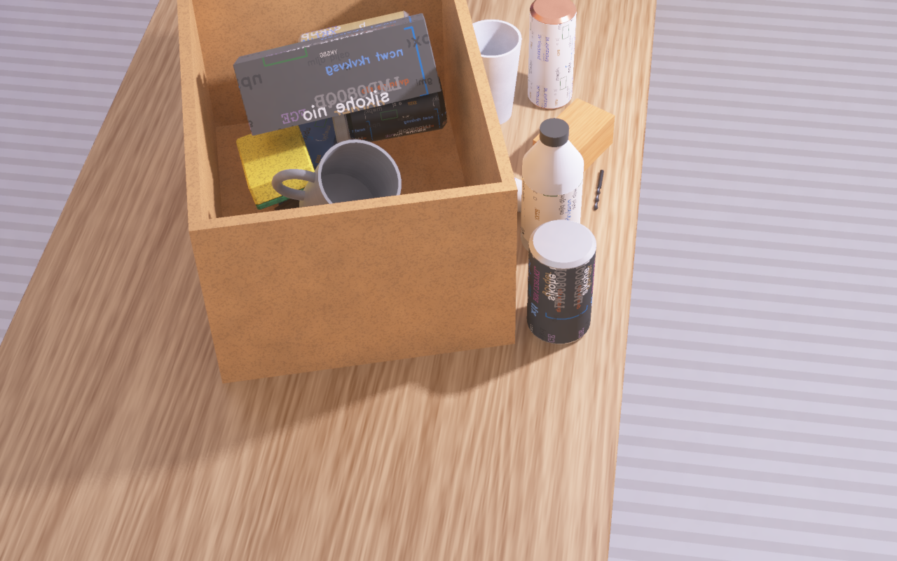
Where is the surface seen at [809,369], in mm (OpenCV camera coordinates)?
(610, 150, 2449)

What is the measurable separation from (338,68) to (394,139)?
0.770ft

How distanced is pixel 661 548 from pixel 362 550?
99.3cm

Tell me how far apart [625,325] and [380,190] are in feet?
0.952

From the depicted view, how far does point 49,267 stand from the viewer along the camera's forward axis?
157.8cm

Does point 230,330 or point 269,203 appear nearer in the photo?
point 230,330

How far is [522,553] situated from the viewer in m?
1.323

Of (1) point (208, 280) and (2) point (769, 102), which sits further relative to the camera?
(2) point (769, 102)

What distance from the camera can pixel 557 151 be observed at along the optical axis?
4.848 ft

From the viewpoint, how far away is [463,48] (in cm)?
149.5

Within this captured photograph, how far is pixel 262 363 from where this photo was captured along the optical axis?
4.761 ft

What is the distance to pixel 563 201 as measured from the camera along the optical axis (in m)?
1.508

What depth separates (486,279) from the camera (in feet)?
4.630

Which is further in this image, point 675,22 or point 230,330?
point 675,22

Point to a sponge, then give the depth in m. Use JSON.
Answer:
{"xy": [272, 160], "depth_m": 1.519}

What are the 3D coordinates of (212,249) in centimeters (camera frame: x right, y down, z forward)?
(-21.5, -2.8, 132.3)

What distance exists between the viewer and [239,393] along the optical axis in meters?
1.455

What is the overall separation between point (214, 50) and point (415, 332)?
43.1cm
